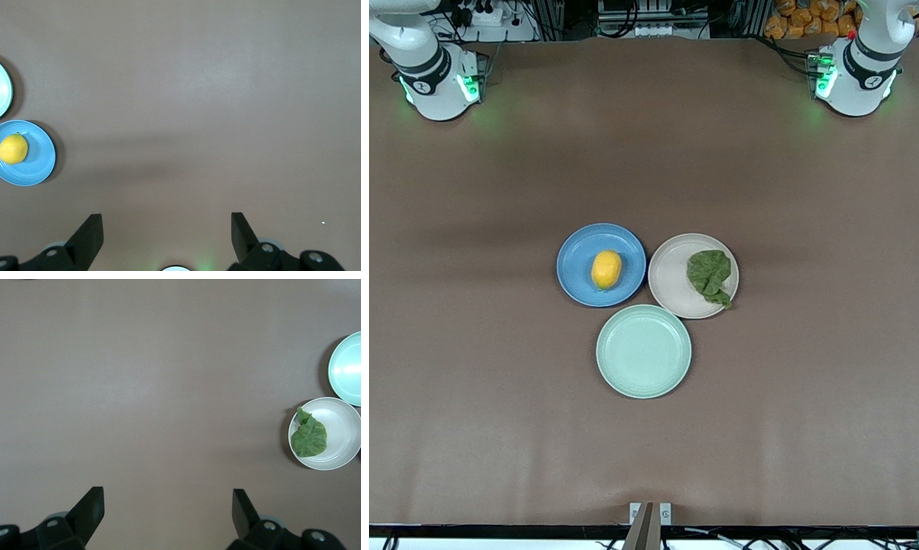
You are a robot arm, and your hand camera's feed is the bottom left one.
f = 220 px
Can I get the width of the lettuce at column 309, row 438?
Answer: 8.4cm
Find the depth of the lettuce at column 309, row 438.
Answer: 58.9cm
